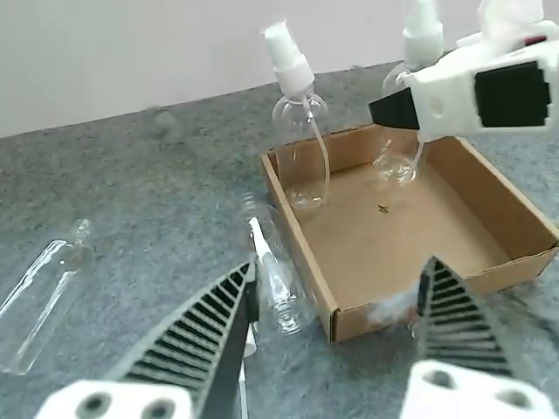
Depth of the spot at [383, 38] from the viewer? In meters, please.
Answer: Looks like 0.456 m.
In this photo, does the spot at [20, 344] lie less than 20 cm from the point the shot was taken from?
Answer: no
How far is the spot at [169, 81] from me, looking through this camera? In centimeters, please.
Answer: 43.5 cm or so.
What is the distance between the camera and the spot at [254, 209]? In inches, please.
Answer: It's roughly 13.1 in from the lens.
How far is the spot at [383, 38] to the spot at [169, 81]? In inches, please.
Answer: Straight line: 9.8 in.
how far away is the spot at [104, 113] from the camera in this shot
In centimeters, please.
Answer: About 44.2 cm.
